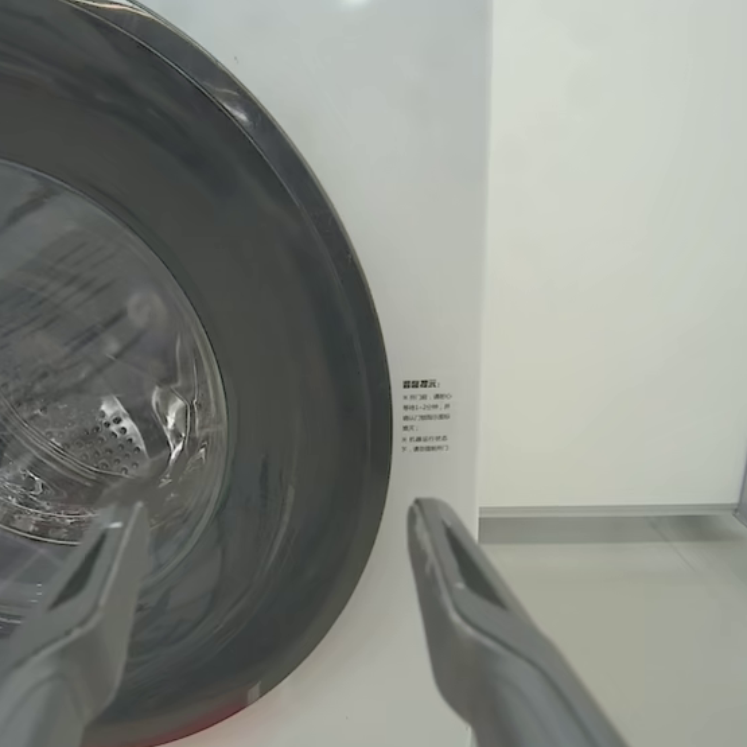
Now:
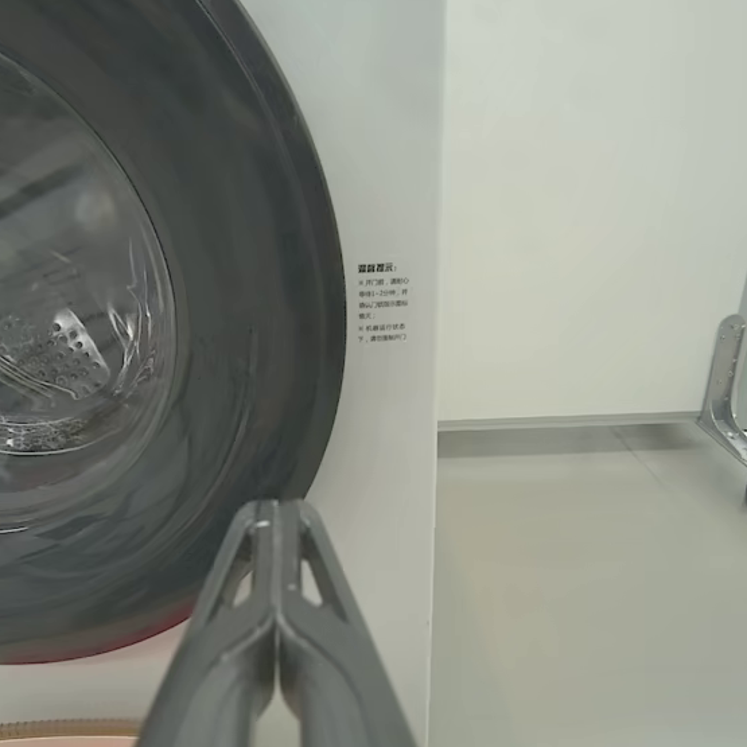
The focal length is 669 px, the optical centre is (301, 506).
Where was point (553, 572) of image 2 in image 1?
[591, 667]
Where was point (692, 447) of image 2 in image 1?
[730, 539]
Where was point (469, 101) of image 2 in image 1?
[501, 208]
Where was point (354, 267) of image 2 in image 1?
[399, 381]
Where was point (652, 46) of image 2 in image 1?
[678, 157]
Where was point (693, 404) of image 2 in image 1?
[730, 496]
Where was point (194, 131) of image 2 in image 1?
[251, 263]
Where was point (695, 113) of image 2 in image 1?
[722, 219]
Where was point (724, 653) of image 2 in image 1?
out of view
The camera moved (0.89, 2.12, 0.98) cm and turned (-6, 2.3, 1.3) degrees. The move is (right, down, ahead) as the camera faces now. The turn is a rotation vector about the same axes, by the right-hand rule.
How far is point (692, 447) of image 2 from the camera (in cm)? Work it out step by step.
In image 1: (730, 539)
Lens distortion: small
Without the rotation = (730, 539) rotated by (6, -2.3, -1.3) degrees = (693, 460)
Disparity in y = 460 - 447 = 13 px
Pixels from centre = 460 - 506 = -46 px
Depth = (focal length * move down - pixels from centre * move ahead) / disparity = (669 * 2.12 - (-46) * 0.98) / 13 = (1418.28 - (-45.08)) / 13 = 1463.36 / 13 = 112.6 cm
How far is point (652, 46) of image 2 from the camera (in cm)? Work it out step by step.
In image 1: (678, 157)
Lens distortion: too large to triangulate
Estimated depth ~ 81.4 cm
